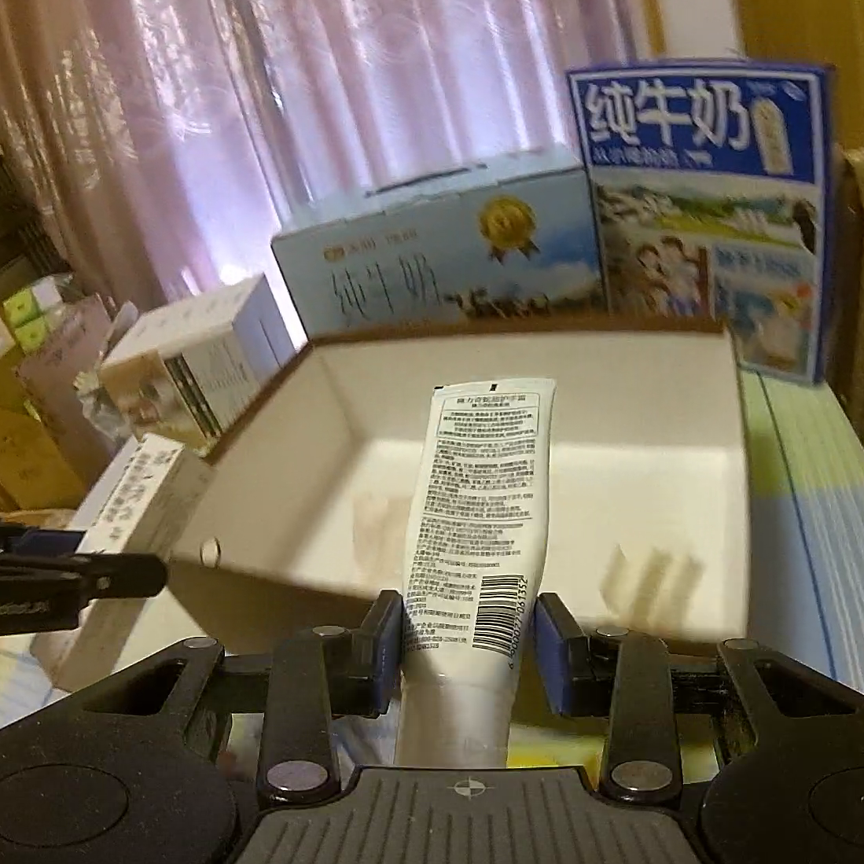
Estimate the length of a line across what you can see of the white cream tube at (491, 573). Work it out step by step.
Real size ≈ 3.5 cm
Endpoints: (405, 568), (540, 576)
Apparent size = √((540 − 405)² + (576 − 568)²) = 135 px
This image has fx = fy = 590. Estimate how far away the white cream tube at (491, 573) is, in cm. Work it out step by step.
Depth = focal length × real size / apparent size = 590 × 3.5 / 135 = 15.3 cm
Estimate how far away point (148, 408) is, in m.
0.574
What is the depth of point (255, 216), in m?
1.419
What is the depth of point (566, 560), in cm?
38.8
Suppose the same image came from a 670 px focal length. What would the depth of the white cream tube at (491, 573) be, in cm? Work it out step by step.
Depth = focal length × real size / apparent size = 670 × 3.5 / 135 = 17.4 cm
